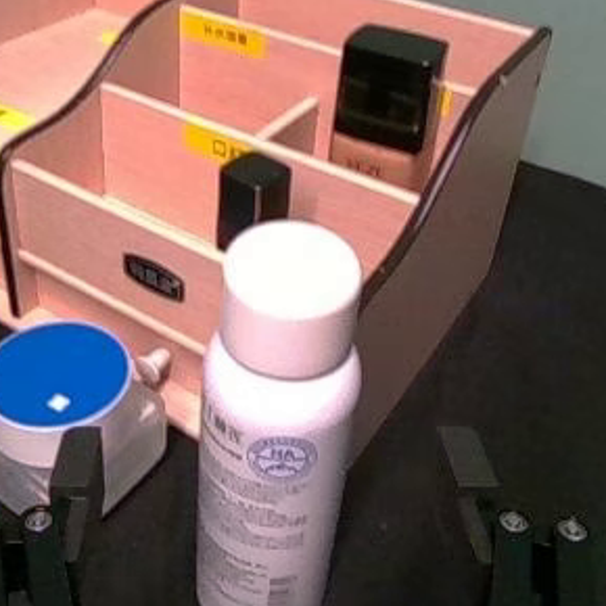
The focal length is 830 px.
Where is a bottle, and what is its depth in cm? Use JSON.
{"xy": [281, 360], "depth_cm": 20.3}
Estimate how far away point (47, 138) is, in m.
0.359
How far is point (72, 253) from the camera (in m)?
0.347
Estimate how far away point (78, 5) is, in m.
0.503
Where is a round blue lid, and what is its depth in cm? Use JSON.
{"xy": [57, 375], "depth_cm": 29.2}
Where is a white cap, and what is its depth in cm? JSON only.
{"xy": [289, 270], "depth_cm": 20.6}
